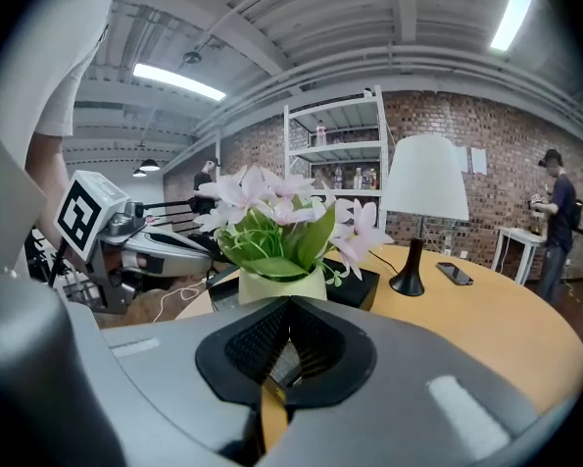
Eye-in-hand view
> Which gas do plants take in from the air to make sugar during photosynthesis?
Plants take in carbon dioxide.
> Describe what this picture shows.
A gripper faces a pot of pale pink flowers beside a lamp and a phone on a table, in a workshop-like room with brick walls, shelves and people in the background.
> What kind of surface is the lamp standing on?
A light wooden table
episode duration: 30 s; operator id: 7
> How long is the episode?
The episode lasts 30 seconds.
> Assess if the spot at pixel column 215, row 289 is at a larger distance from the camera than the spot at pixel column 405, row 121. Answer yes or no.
No
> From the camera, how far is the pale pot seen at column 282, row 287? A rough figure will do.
Around 15 cm
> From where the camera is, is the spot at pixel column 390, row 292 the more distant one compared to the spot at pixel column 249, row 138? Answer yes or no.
No
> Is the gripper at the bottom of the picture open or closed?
Slightly open
